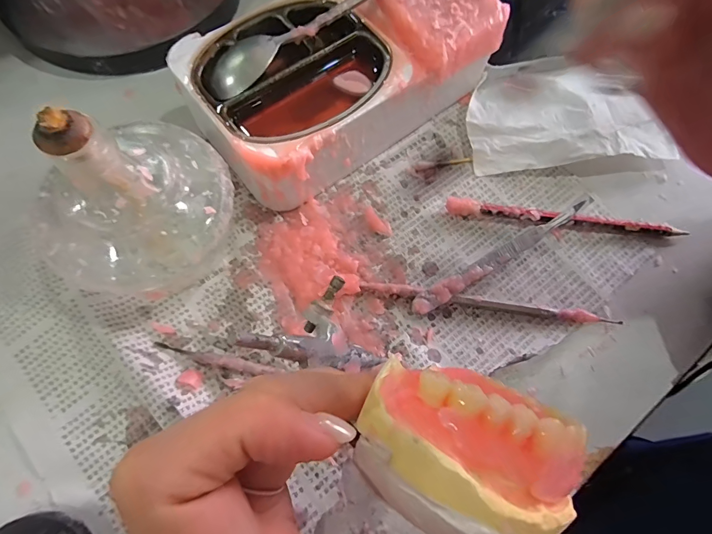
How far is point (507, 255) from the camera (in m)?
0.23
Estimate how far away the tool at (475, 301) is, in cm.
22.8
